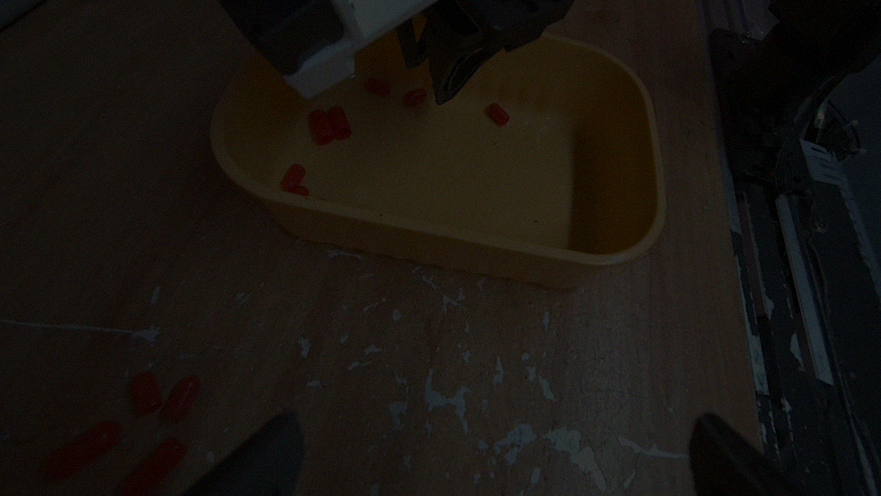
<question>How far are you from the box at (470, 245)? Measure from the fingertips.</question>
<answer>approximately 107 mm</answer>
